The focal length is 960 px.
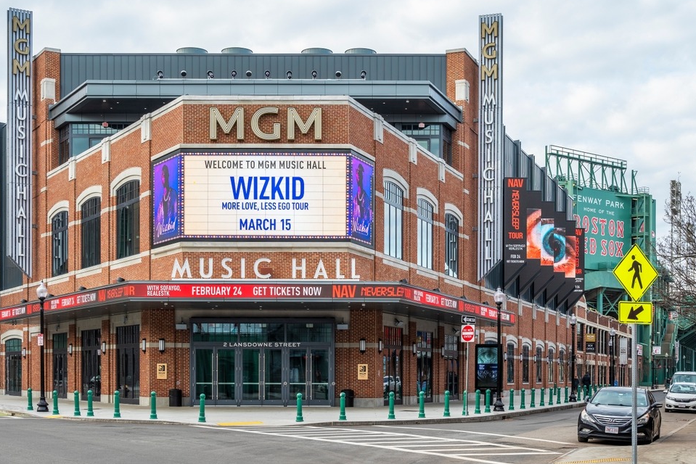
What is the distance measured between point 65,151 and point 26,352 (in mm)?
11921

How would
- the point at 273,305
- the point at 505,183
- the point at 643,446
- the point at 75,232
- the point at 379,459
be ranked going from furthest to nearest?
the point at 505,183 > the point at 75,232 > the point at 273,305 > the point at 643,446 > the point at 379,459

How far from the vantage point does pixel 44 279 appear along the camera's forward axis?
50.8 m

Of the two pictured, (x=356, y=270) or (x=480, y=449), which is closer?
(x=480, y=449)

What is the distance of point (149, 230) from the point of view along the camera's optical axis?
3931 cm

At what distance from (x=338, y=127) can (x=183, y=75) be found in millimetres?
18485

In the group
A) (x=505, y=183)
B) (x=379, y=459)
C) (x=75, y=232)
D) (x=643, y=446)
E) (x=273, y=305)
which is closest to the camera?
(x=379, y=459)

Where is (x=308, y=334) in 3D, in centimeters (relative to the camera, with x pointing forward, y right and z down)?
(3813, -159, 410)

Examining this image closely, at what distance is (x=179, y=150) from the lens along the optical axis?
37184mm

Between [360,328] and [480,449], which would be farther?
[360,328]

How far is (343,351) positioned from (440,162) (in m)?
13.2

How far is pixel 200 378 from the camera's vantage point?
37781 millimetres

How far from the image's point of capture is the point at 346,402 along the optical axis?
123ft

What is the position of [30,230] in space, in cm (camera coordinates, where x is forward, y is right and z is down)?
(5149, -1713, -6)

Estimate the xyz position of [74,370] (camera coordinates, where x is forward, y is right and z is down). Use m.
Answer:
(46.00, -13.17, 6.66)

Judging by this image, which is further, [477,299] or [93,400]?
[477,299]

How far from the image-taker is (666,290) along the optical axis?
1491 inches

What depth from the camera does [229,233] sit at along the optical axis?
121 feet

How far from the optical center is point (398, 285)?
35.3m

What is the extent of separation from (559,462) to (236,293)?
17.3m

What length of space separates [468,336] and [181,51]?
27.7 metres

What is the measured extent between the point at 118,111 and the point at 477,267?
2123 centimetres

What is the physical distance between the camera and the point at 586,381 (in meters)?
57.7
